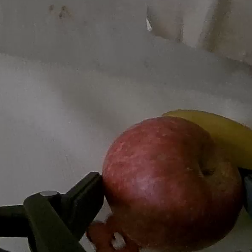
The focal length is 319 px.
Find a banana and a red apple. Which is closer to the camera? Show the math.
Banana: pixel (238, 142), depth ≈ 20.5 cm
Red apple: pixel (170, 184), depth ≈ 12.5 cm
Compare the depths: 12.5 < 20.5
Answer: red apple
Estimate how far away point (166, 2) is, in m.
0.212
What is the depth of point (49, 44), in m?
0.226
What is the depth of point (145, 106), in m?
0.238
